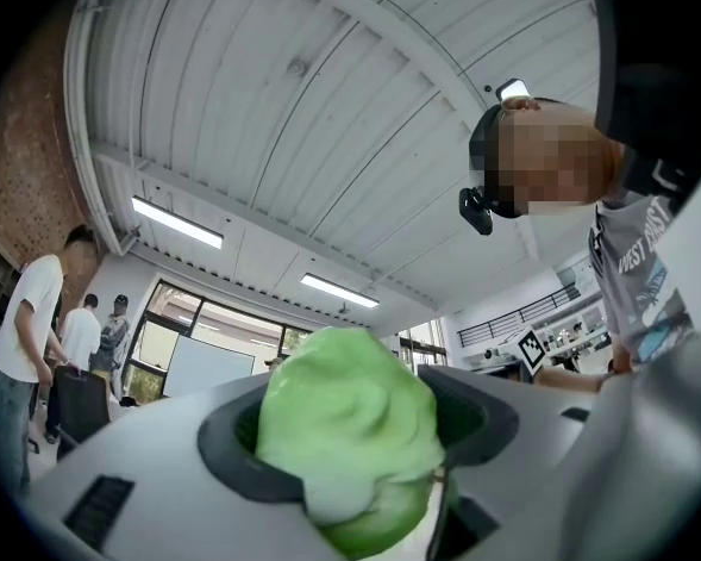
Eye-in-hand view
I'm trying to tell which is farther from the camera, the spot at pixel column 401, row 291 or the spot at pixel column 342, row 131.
the spot at pixel column 401, row 291

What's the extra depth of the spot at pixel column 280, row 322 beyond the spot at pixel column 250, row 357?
1.21 m

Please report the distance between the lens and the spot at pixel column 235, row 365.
2.29 m

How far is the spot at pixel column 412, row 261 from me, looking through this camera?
2.40 m

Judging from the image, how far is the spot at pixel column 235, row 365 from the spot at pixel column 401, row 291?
2.81 m

